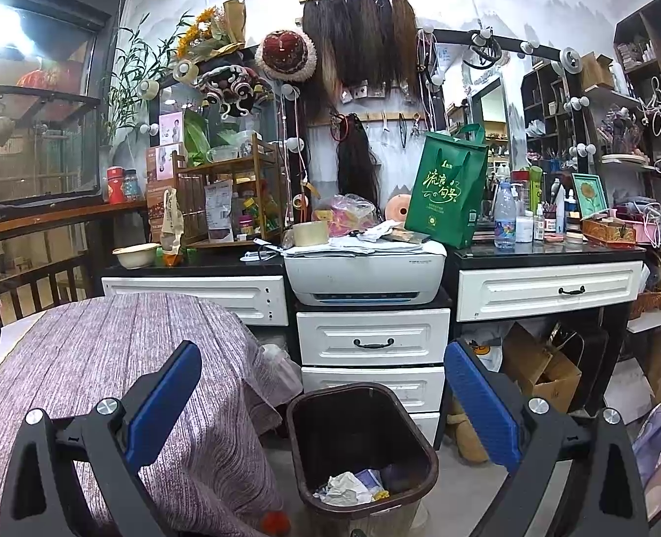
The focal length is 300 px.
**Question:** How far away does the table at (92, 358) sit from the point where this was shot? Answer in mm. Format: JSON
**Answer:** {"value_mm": 376}

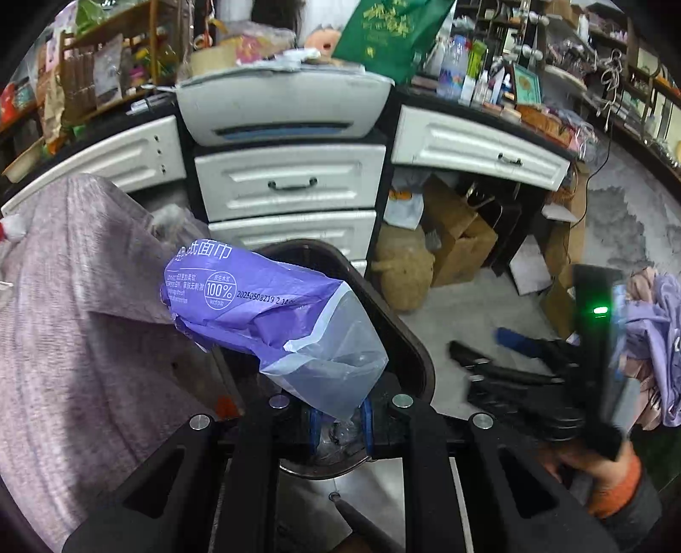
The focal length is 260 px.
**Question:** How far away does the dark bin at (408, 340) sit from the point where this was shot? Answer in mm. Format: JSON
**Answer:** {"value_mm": 290}

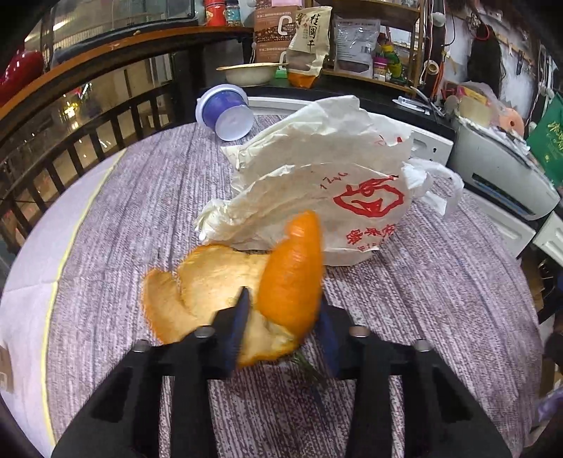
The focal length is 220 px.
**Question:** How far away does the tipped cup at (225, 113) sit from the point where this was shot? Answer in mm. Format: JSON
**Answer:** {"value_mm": 265}

